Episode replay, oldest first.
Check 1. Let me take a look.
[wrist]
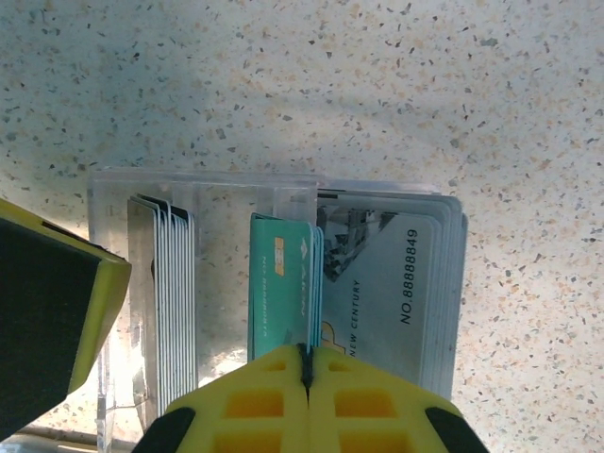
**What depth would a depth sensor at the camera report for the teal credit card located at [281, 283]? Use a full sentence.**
From the viewpoint of this photo, the teal credit card located at [281, 283] is 10.5 centimetres away.

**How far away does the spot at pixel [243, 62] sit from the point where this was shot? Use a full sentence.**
The spot at pixel [243, 62] appears at a camera distance of 15.0 centimetres.

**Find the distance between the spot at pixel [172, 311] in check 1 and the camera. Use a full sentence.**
The camera's distance to the spot at pixel [172, 311] in check 1 comes out to 10.8 centimetres.

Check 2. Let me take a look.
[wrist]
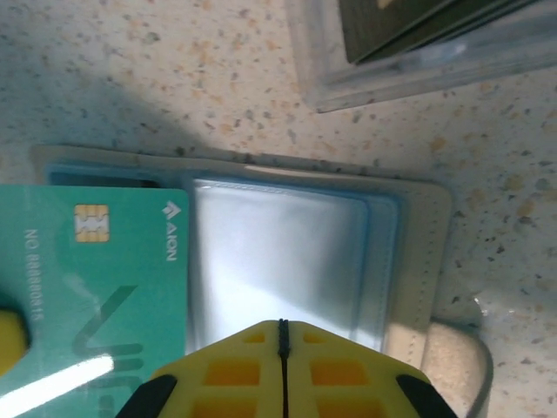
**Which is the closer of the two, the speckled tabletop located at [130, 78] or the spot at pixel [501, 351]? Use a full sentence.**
Looking at the speckled tabletop located at [130, 78] and the spot at pixel [501, 351], what sits nearer the lens is the spot at pixel [501, 351].

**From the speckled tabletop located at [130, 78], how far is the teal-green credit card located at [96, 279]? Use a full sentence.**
The Euclidean distance from the speckled tabletop located at [130, 78] to the teal-green credit card located at [96, 279] measures 6.8 centimetres.

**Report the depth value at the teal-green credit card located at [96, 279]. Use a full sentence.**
In this image, the depth of the teal-green credit card located at [96, 279] is roughly 10.0 centimetres.

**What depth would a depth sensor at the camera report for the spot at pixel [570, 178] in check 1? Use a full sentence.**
Looking through the camera, the spot at pixel [570, 178] in check 1 is about 16.8 centimetres away.

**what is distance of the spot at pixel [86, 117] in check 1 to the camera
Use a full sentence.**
Measured from the camera, the spot at pixel [86, 117] in check 1 is 14.8 centimetres away.

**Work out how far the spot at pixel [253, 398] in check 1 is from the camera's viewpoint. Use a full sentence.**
Relative to the camera, the spot at pixel [253, 398] in check 1 sits at a depth of 7.1 centimetres.

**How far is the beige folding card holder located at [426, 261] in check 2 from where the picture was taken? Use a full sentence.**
Looking through the camera, the beige folding card holder located at [426, 261] in check 2 is about 9.6 centimetres away.

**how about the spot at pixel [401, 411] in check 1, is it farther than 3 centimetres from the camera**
Yes

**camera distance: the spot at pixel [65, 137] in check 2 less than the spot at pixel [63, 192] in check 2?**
No

